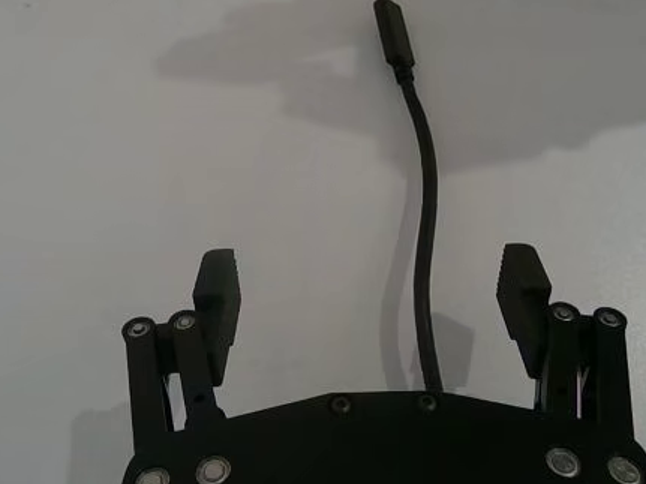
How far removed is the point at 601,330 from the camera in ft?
0.474

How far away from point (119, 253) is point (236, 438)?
0.150 metres

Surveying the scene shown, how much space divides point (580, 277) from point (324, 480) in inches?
6.03

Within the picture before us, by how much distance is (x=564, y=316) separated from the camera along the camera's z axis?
14.9 cm

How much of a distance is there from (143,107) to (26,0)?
10.8 centimetres

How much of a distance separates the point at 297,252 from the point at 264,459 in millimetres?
137

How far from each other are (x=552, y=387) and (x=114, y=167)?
206 millimetres

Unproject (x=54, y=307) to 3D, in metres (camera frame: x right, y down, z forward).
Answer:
(-0.104, 0.025, 0.232)

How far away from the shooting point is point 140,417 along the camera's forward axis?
13.6 cm

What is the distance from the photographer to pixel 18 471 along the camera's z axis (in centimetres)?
20.1

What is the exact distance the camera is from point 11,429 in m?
0.208

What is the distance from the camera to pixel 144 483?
0.107 m

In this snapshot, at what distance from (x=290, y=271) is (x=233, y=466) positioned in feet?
0.432

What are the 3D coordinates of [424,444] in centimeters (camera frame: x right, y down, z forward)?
(1.9, 3.7, 10.9)

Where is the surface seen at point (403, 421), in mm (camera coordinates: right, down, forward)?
(16, 35, 114)

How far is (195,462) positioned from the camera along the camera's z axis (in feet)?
0.358

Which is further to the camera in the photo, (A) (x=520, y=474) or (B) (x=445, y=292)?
(B) (x=445, y=292)

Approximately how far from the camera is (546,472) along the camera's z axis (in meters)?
0.103

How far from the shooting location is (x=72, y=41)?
303 millimetres

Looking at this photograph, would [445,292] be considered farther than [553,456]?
Yes

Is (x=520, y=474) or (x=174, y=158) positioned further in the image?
(x=174, y=158)
